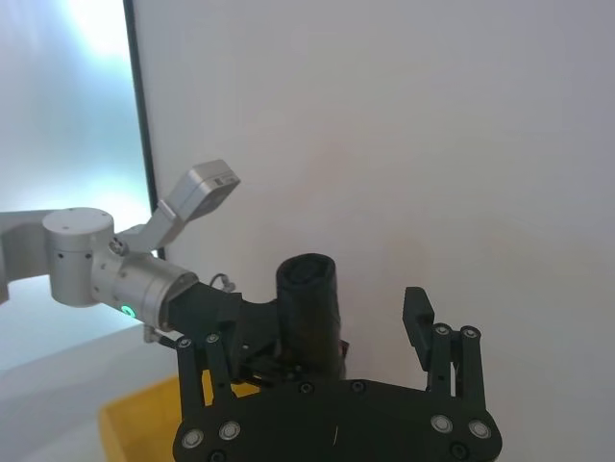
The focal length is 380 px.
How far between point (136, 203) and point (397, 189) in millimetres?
715

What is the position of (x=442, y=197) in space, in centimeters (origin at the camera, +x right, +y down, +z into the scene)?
(13.0, -3.3, 36.9)

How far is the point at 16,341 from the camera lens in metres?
0.759

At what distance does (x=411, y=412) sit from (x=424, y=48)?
336mm

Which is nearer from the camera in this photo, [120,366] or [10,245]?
[10,245]

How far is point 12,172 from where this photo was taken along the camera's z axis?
2.469 feet

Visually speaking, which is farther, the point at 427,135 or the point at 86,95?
the point at 86,95

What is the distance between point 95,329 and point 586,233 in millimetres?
931

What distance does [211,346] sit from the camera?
14.3cm

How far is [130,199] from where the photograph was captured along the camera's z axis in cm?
89.7

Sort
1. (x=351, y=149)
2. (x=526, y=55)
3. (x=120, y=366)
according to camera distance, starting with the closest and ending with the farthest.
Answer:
(x=526, y=55) → (x=351, y=149) → (x=120, y=366)

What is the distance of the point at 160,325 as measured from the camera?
1.063 ft

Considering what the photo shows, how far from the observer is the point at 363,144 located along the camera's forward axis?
433mm

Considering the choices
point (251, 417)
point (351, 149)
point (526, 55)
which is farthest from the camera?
point (351, 149)

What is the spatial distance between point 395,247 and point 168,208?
0.248m

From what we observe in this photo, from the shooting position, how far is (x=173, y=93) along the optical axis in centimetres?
74.4

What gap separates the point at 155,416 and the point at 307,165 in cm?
40.3

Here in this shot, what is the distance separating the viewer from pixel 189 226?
81.7 cm

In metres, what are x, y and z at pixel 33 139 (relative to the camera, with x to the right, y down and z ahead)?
(-0.562, -0.187, 0.760)

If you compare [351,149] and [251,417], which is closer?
[251,417]

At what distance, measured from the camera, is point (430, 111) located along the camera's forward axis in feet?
1.184

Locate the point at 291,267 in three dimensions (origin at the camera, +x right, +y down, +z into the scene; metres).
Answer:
(-0.012, 0.026, 0.268)

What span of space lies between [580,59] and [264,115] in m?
0.388
